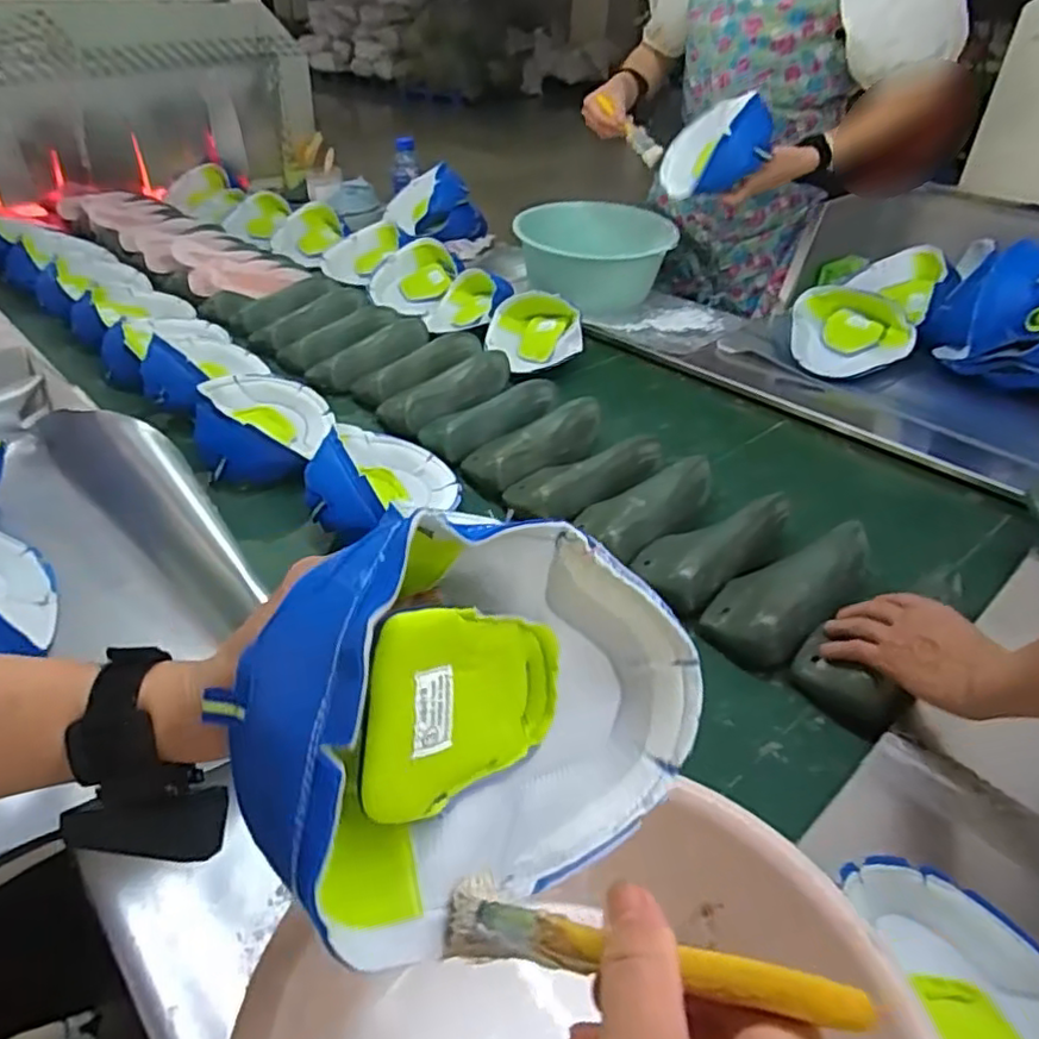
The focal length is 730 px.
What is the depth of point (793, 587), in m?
0.729
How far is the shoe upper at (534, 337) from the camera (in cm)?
124.1
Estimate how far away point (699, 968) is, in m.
0.237
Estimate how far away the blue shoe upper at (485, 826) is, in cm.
32.3
